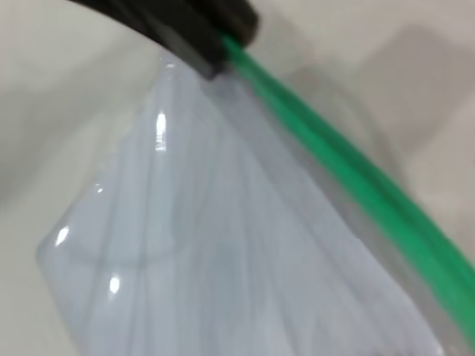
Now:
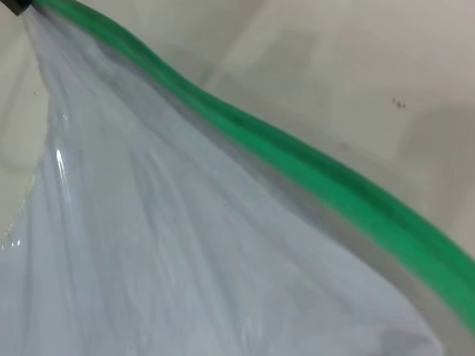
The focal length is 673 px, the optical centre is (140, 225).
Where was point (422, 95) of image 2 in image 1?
out of view
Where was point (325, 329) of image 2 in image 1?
out of view
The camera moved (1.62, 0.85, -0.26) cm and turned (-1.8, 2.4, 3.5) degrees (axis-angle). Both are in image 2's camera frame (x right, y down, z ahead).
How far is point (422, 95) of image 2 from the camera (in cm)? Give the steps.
In image 1: out of view, so can't triangulate
Depth by eye ≈ 27.7 cm
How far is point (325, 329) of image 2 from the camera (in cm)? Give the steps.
In image 1: out of view, so can't triangulate
Depth by eye ≈ 26.8 cm
